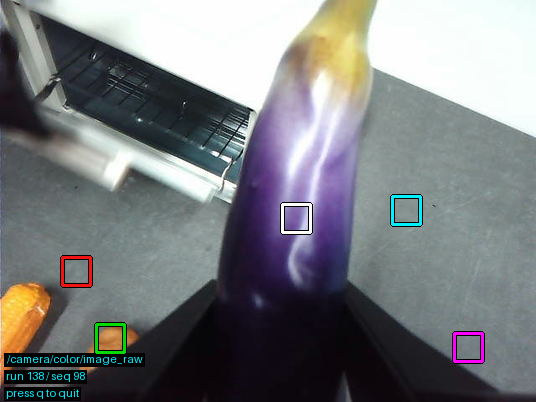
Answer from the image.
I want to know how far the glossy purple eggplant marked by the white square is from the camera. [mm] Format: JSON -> {"estimate_mm": 81}
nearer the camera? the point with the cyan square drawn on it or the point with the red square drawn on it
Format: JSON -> {"estimate": "point with the red square drawn on it"}
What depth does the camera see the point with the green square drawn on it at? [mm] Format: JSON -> {"estimate_mm": 364}
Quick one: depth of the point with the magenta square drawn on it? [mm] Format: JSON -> {"estimate_mm": 486}
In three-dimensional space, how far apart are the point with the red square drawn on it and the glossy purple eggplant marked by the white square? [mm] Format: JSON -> {"estimate_mm": 432}
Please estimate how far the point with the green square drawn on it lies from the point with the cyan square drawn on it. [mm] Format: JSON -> {"estimate_mm": 445}
